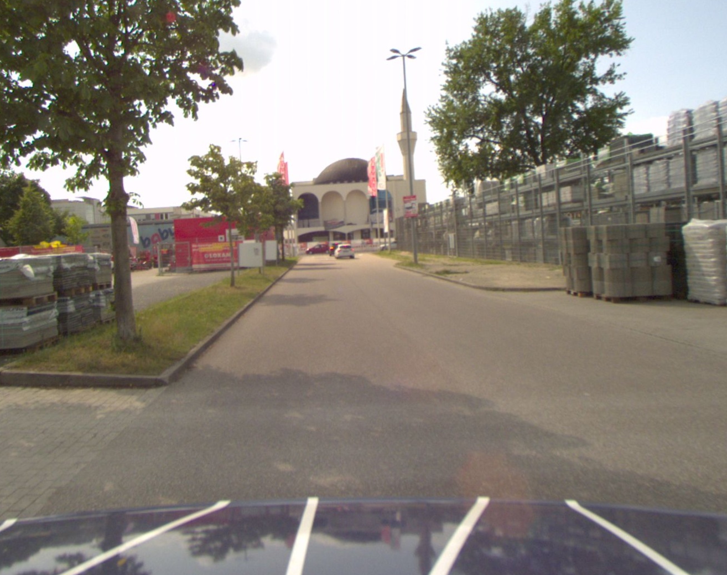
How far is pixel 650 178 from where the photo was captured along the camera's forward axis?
16.8 m

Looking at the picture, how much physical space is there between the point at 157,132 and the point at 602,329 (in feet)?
26.9

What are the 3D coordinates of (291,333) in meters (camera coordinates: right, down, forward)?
(-1.42, 0.85, 9.53)

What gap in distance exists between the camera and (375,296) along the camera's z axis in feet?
51.2

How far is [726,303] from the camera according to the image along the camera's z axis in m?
10.2

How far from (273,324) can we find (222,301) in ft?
11.0

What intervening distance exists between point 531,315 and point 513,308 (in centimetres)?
122

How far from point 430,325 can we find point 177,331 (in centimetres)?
480

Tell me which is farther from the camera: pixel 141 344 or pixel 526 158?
pixel 526 158

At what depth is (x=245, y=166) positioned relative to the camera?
16087mm

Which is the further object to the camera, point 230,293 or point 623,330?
point 230,293

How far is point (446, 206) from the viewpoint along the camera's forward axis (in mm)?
38600

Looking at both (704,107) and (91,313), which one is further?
(704,107)

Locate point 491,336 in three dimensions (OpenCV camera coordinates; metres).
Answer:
(2.12, 0.80, 9.01)

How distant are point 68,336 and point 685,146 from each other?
50.4 ft

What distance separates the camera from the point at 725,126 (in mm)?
13783

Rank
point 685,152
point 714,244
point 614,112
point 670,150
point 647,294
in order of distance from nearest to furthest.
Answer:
point 714,244, point 647,294, point 685,152, point 670,150, point 614,112

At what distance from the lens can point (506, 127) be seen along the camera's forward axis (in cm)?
4554

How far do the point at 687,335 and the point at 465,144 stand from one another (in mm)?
40493

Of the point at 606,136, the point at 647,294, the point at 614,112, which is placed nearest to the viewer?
the point at 647,294

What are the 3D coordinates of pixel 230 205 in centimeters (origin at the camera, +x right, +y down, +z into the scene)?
(-442, -269, 1591)

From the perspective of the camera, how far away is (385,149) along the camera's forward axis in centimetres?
5280

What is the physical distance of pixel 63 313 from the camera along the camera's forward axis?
7.80 meters
